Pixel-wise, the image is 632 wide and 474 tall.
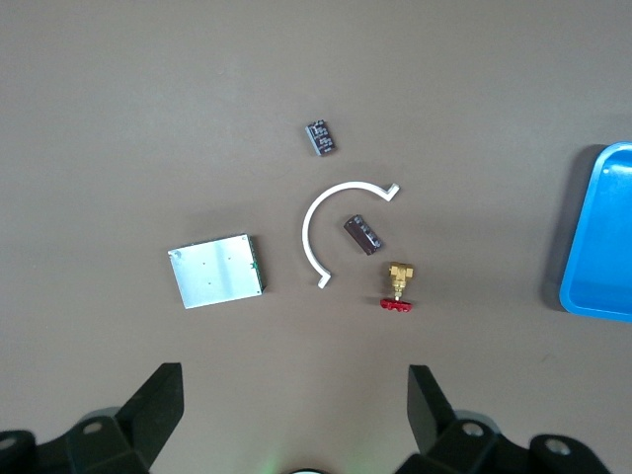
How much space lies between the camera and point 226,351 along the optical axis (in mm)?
665

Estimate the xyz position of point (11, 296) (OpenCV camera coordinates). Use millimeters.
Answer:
(-539, 97, 664)

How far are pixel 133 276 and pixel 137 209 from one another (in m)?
0.116

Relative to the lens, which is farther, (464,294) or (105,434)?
(464,294)

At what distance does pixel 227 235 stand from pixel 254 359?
22.3 cm

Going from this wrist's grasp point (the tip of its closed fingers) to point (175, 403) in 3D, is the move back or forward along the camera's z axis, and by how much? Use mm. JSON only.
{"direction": "back", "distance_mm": 20}

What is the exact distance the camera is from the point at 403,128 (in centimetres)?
57.9

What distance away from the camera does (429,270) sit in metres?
0.620

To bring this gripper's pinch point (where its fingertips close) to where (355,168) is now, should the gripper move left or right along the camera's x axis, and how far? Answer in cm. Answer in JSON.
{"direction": "right", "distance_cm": 6.7}

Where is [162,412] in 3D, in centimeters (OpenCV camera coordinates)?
(-5.5, 6.0, 13.2)

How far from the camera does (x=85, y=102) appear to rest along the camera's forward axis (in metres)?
0.593

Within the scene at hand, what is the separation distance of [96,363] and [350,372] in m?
0.455

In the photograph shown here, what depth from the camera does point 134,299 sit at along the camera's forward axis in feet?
2.150

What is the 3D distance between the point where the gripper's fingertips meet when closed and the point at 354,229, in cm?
43.7

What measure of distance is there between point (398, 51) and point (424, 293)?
37.5 centimetres

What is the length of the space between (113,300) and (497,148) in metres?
0.677

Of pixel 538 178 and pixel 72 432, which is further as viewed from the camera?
pixel 538 178

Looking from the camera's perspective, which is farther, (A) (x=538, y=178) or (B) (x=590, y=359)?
(B) (x=590, y=359)

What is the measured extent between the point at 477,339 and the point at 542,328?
0.352 ft

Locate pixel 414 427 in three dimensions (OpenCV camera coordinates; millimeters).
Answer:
(35, 67, 138)

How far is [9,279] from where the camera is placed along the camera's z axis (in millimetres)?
659

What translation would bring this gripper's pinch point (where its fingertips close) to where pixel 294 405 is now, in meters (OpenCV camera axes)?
(-0.033, 0.231, 0.516)

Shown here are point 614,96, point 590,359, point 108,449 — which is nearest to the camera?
point 108,449

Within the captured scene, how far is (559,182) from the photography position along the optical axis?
58.3cm

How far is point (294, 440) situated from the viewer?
69.5 centimetres

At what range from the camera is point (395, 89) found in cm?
56.8

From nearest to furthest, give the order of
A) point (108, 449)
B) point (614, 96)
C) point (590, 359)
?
point (108, 449), point (614, 96), point (590, 359)
